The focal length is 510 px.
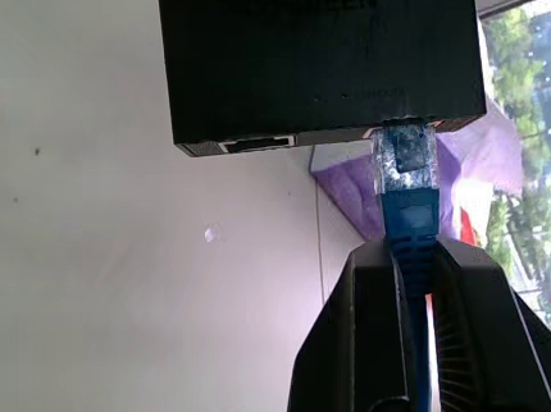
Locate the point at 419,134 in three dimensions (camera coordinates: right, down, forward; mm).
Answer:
(26, -13, 89)

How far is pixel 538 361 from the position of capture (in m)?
0.060

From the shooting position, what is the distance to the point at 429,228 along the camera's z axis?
0.090m

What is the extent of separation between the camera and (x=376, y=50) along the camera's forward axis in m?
0.085

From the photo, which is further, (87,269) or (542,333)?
(87,269)

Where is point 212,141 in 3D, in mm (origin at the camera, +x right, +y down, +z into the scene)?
(-10, -11, 87)

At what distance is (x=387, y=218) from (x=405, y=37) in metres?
0.032

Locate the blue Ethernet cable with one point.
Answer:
(411, 215)

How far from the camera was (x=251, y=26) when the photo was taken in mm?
86

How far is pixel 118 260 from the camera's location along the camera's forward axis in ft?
0.675

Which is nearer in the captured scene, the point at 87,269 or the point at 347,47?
the point at 347,47

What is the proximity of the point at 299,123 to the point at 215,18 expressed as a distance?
0.88 inches

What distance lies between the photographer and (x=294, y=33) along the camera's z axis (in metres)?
0.085

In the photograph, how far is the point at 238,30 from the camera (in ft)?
0.282

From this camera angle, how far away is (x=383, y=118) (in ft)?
0.279

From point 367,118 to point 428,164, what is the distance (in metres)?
0.015

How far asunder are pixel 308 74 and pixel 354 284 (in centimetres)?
3.6

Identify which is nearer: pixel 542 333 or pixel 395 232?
pixel 542 333
